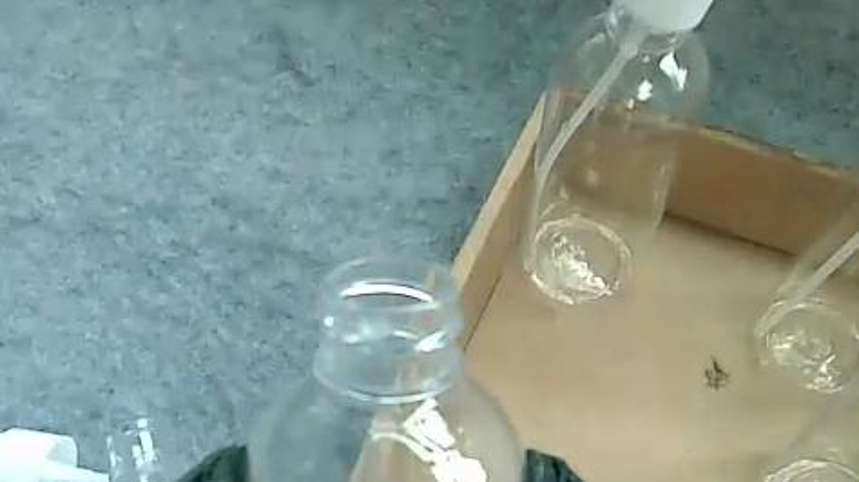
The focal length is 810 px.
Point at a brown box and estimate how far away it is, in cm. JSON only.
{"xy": [602, 383], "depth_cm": 25.8}
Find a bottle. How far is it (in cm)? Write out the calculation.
Pixel: (631, 82)
Opposite edges: (563, 57), (700, 107)
Apparent span = sqrt((700 - 563)^2 + (107 - 57)^2) = 146 px
Real span ≈ 3.7 cm
Depth = focal length * real span / apparent span = 810 * 3.7 / 146 = 20.5 cm
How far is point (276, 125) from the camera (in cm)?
31.7
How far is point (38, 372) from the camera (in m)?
0.264
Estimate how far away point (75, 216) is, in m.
0.296
